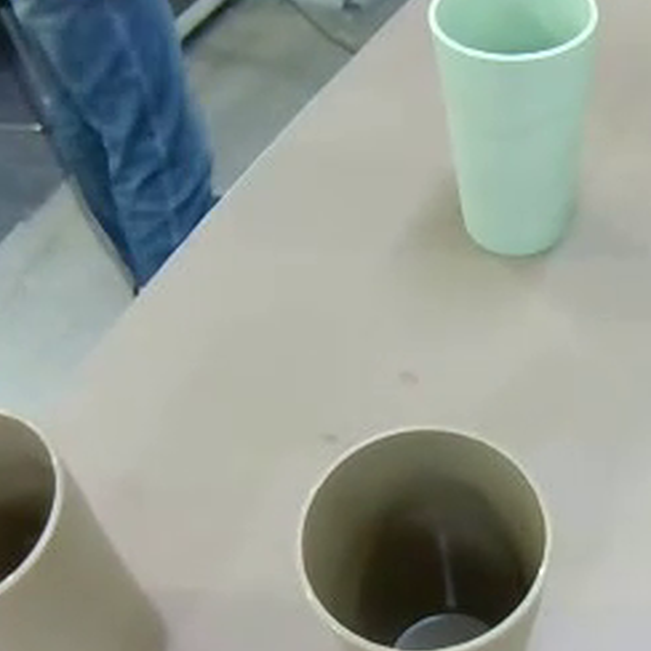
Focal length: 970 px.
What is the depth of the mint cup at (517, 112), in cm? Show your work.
True span ≈ 7.5 cm
Edges: (446, 112), (585, 112)
Apparent span = 585 - 446 = 139 px
Depth = focal length × true span / apparent span = 970 × 7.5 / 139 = 52.3 cm
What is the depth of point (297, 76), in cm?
214.0
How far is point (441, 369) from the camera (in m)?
0.551
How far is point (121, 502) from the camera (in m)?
0.514
